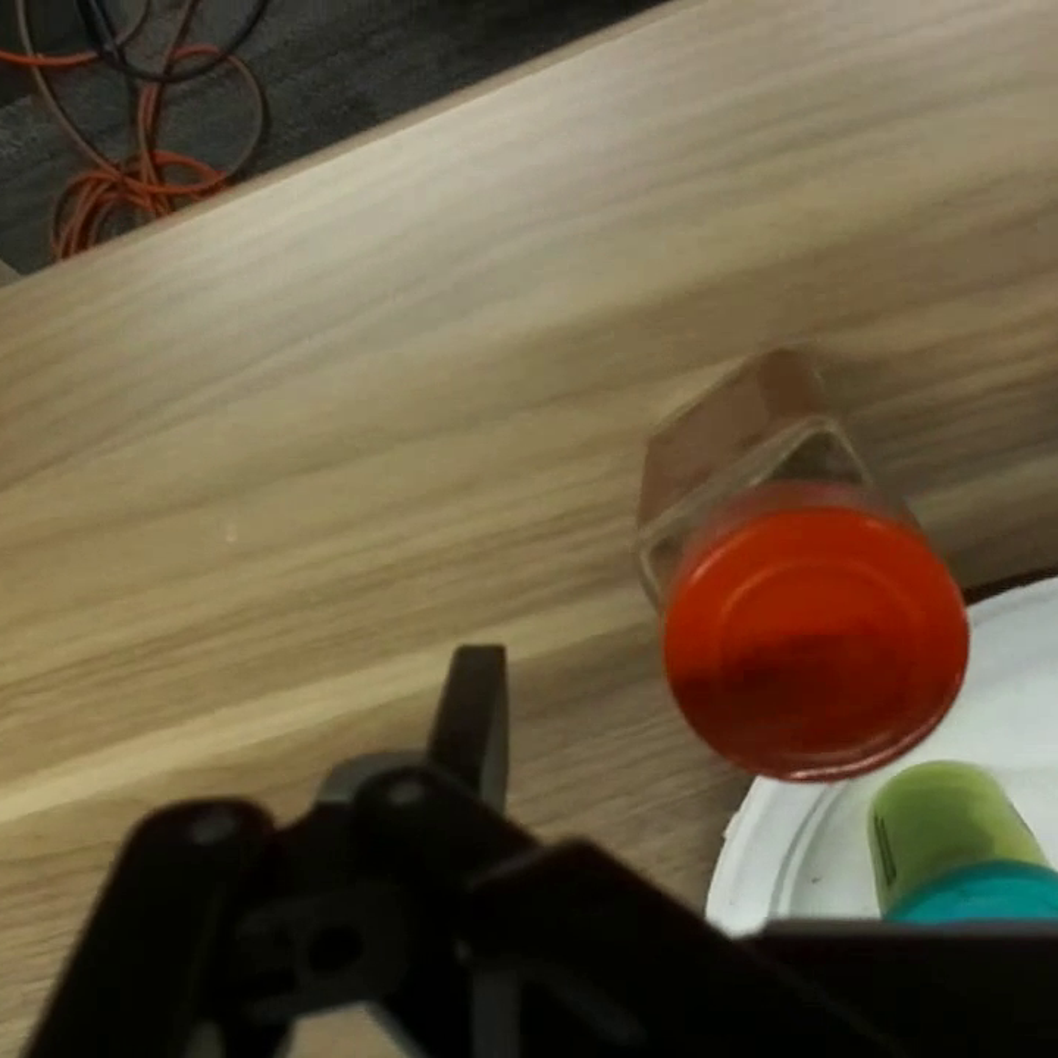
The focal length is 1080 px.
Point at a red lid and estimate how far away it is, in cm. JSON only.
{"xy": [816, 622], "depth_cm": 15.3}
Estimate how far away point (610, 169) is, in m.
0.24
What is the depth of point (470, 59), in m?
1.24
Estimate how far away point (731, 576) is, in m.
0.15
